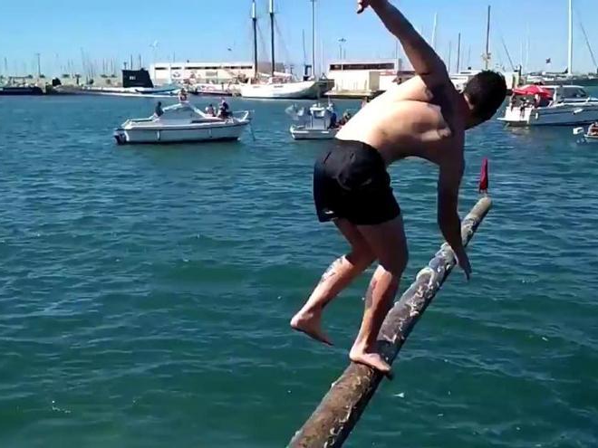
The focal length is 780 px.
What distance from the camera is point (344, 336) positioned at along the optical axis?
12.4m

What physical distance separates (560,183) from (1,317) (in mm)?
23851

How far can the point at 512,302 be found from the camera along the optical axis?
14404mm

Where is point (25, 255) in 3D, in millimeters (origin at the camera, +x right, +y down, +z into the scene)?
(-6555, 761, 18721)

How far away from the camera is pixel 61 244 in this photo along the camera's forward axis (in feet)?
65.8

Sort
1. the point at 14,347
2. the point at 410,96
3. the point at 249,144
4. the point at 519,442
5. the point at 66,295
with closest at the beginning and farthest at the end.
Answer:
the point at 410,96
the point at 519,442
the point at 14,347
the point at 66,295
the point at 249,144

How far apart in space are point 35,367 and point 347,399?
8984mm

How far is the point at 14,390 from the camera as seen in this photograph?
421 inches

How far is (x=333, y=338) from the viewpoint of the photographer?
1233 cm

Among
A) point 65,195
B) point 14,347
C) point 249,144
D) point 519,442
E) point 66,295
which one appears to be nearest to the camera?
point 519,442

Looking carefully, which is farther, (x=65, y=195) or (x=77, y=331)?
(x=65, y=195)

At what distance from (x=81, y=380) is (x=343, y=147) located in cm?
815

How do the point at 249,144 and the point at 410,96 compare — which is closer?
the point at 410,96

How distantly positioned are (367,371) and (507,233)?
1775 centimetres

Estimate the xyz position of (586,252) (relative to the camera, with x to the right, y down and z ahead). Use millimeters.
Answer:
(6867, 671, 18752)

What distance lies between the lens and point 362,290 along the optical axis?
47.9ft

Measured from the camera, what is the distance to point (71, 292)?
50.2ft

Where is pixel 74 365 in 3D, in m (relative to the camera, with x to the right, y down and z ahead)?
(-3.30, 2.08, 11.49)

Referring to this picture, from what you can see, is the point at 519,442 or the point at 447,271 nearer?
the point at 447,271

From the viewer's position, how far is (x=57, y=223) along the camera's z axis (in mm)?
23262

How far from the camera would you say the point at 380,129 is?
389 centimetres

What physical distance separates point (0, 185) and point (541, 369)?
85.3ft

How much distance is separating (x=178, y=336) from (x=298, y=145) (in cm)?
3529
